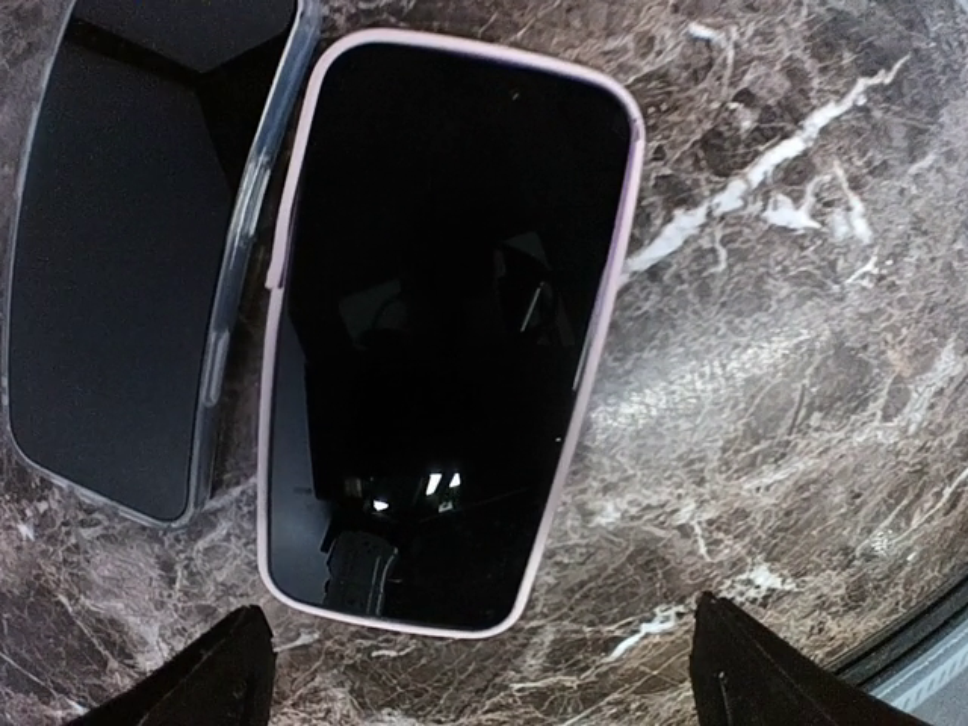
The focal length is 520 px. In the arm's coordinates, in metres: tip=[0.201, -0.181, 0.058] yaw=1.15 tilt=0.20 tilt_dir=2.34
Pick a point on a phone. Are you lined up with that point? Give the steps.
Phone: at (462, 189)
Where the gripper would land: (472, 544)
Error right in the image ≈ -0.001 m
Error up in the image ≈ 0.085 m
Image right, in the arm's axes = (cos(yaw), sin(yaw)) = (cos(1.15), sin(1.15)) = (0.408, 0.913)
Image up, in the arm's axes = (-sin(yaw), cos(yaw)) = (-0.913, 0.408)
Move = error right × image right + error up × image up = -0.001 × (0.408, 0.913) + 0.085 × (-0.913, 0.408) = (-0.078, 0.034) m
Target = tip + move = (0.201, -0.181) + (-0.078, 0.034) = (0.123, -0.147) m
Distance to move = √((-0.078)² + 0.034²) = 0.085 m
Lined up (within 0.02 m)? 0.085 ≥ 0.02, so no
